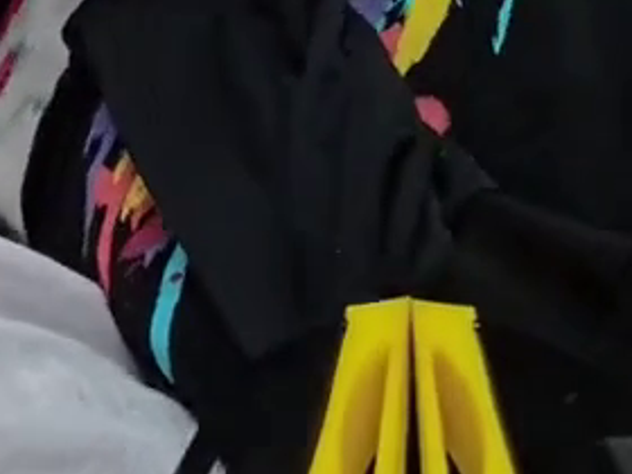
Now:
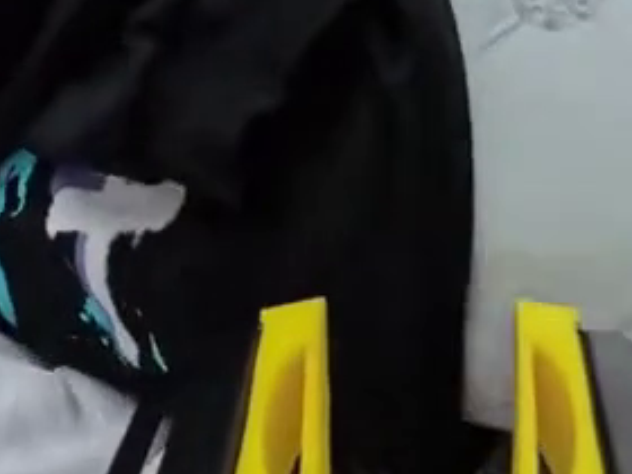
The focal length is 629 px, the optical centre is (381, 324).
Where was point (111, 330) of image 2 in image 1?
hidden
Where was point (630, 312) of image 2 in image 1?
out of view
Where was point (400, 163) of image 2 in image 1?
out of view
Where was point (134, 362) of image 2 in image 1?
out of view
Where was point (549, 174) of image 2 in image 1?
out of view
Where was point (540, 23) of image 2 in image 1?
out of view
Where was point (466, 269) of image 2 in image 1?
out of view
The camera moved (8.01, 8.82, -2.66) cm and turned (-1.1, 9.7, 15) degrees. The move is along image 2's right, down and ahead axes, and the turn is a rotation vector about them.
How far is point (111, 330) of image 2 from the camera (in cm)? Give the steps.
In image 1: hidden, so can't triangulate
Estimated depth ~ 41.3 cm
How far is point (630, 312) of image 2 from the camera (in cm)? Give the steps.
In image 1: out of view, so can't triangulate
Estimated depth ~ 26.3 cm
